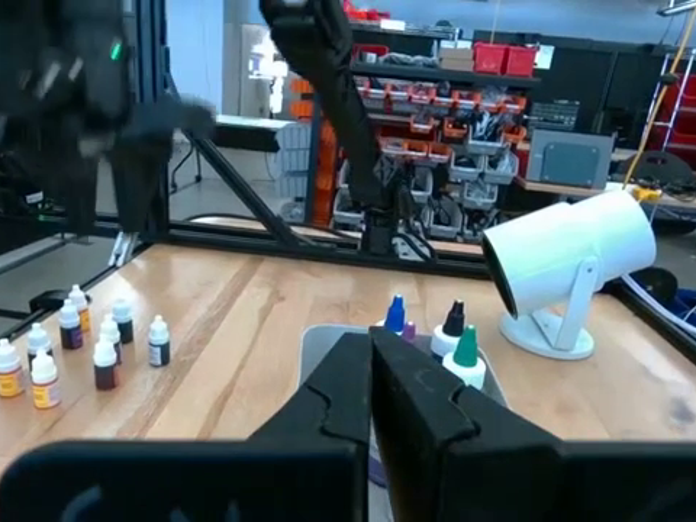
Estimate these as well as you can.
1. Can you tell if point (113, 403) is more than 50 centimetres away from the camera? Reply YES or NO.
NO
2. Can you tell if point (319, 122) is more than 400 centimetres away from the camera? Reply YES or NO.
NO
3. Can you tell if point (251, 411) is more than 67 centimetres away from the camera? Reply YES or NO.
NO
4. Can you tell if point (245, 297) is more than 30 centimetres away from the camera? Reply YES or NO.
YES
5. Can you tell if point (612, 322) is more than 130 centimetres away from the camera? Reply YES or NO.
NO
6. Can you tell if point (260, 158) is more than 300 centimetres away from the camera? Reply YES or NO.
YES
